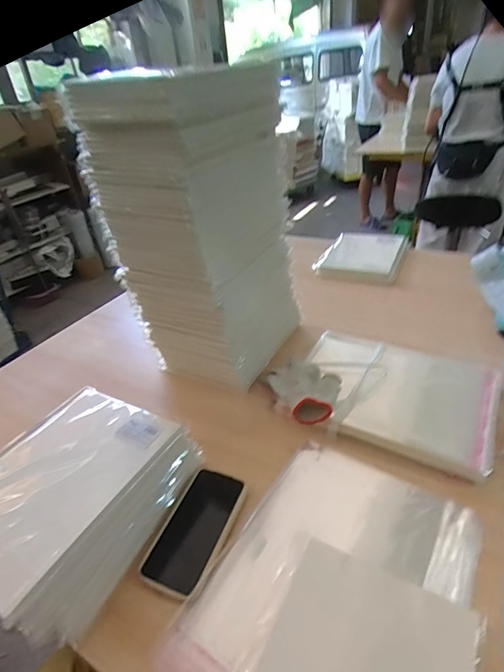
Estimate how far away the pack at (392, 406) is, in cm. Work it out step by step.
Edges: (306, 358), (500, 399)
Real size ≈ 34.2 cm
Size in the image = √((500 - 306)² + (399 - 358)²) = 198 px
Focal length ≈ 390 px
Distance from the camera = focal length · real size / size in the image = 390 · 34.2 / 198 = 67.4 cm
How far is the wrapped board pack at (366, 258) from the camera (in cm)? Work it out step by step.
Edges: (311, 268), (408, 243)
Real size ≈ 30.0 cm
Size in the image = √((408 - 311)² + (268 - 243)²) = 100 px
Distance from the camera = focal length · real size / size in the image = 390 · 30.0 / 100 = 117.0 cm
